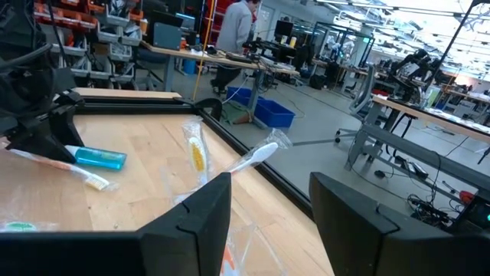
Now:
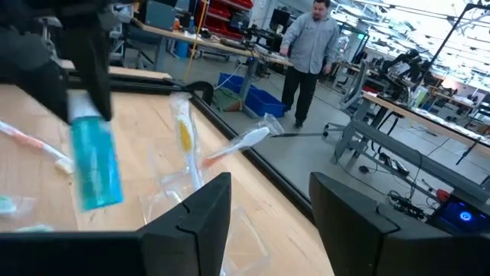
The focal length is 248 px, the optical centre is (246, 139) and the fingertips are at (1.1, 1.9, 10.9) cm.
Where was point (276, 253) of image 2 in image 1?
[293, 267]
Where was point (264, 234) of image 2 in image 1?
[279, 248]
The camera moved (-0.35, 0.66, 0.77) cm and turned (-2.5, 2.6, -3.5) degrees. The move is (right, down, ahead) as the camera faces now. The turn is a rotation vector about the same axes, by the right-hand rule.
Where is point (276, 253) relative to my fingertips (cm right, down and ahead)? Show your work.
Same point in image 1: (293, 267)
Lens distortion: small
With the camera's turn undone = (293, 267) rotated by (2.5, -2.6, 3.5) degrees = (273, 255)
Disparity in x = 273 - 276 = -3 px, too small to triangulate
Depth by eye ≈ 31.9 cm
Right of the camera = (x - centre x) * depth / focal length = (276 - 246) * 31.9 / 248 = 3.9 cm
Down from the camera = (y - centre y) * depth / focal length = (253 - 139) * 31.9 / 248 = 14.7 cm
From the fingertips = (right, down, depth) - fingertips = (3.9, 14.7, 31.9) - (1.1, 1.9, 10.9) = (2.8, 12.8, 21.0) cm
If I closed now, would that point be between the fingertips? no
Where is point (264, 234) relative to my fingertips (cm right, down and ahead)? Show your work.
Same point in image 1: (279, 248)
Lens distortion: small
With the camera's turn undone = (279, 248) rotated by (2.5, -2.6, 3.5) degrees = (261, 236)
Disparity in x = 261 - 264 = -3 px, too small to triangulate
Depth by eye ≈ 34.1 cm
Right of the camera = (x - centre x) * depth / focal length = (264 - 246) * 34.1 / 248 = 2.5 cm
Down from the camera = (y - centre y) * depth / focal length = (234 - 139) * 34.1 / 248 = 13.1 cm
From the fingertips = (right, down, depth) - fingertips = (2.5, 13.1, 34.1) - (1.1, 1.9, 10.9) = (1.4, 11.2, 23.2) cm
If I closed now, would that point be between the fingertips? no
